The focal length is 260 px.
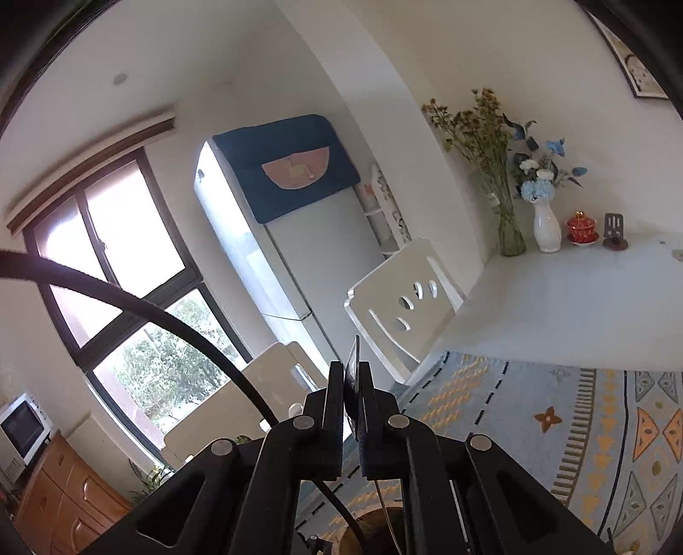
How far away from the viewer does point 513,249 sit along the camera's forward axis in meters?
0.72

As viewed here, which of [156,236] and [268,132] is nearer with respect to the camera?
[268,132]

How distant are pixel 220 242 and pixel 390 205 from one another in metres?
0.99

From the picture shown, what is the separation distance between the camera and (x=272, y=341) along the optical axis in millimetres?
1623

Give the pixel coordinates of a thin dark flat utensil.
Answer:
(352,363)

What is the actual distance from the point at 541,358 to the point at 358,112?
89.4 centimetres

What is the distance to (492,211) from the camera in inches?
29.79

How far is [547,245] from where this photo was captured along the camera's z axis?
24.05 inches

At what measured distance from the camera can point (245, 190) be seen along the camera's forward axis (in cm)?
84.2

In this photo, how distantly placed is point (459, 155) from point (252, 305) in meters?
1.37

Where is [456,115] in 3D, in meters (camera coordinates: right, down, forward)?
(0.344, -0.569, 0.592)

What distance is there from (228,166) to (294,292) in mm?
556

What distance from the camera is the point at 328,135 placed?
3.356 feet

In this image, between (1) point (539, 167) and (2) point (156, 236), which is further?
(2) point (156, 236)

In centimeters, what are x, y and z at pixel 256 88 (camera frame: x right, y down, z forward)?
(-52.8, -131.4, 114.6)

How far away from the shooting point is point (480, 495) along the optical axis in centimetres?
4.7

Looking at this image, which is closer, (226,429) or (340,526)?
(340,526)

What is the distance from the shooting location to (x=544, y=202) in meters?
0.55
